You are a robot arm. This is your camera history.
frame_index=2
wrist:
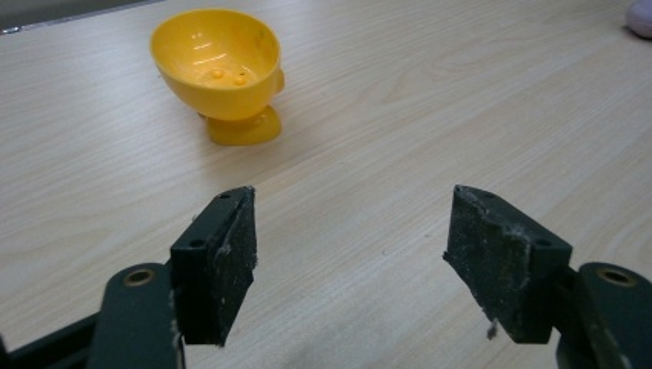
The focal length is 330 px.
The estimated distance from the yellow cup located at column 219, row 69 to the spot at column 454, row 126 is 17.3 cm.
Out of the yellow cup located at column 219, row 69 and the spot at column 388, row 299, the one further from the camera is the yellow cup located at column 219, row 69.
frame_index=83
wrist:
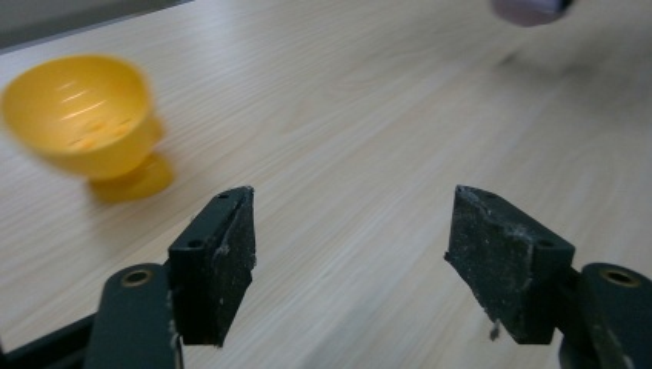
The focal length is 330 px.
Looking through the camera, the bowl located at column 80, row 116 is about 21.2 cm away.
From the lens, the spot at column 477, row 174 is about 21.8 cm away.
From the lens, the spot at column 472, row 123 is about 25.9 cm away.
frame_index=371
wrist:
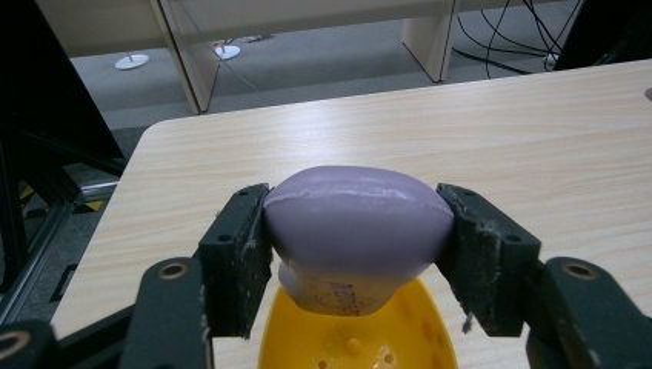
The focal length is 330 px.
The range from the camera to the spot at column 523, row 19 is 188.4 cm.
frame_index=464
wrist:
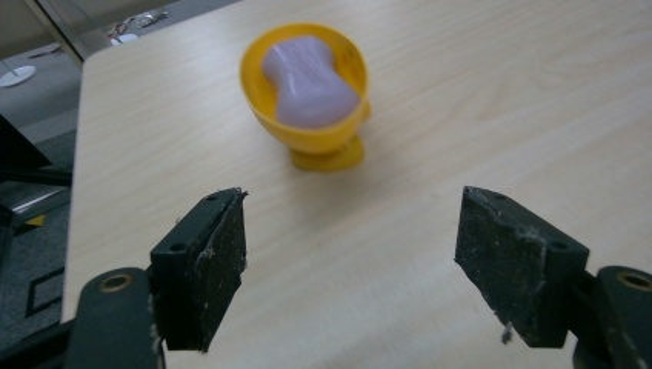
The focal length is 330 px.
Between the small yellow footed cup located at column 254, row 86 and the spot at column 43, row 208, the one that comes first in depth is the small yellow footed cup located at column 254, row 86.
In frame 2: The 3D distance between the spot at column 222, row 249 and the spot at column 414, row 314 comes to 10.4 cm.
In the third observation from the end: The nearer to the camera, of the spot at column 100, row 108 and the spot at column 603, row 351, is the spot at column 603, row 351.
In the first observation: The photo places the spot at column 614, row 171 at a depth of 20.8 cm.
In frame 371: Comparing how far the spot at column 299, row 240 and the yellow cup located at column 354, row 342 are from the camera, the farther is the yellow cup located at column 354, row 342.
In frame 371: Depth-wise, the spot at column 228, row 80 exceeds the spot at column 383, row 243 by 167.8 cm.
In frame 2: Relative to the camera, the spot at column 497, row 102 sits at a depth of 26.1 cm.
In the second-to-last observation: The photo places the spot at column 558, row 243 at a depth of 22.9 cm.
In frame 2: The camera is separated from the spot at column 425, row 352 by 13.5 cm.
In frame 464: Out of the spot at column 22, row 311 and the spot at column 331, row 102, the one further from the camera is the spot at column 22, row 311.
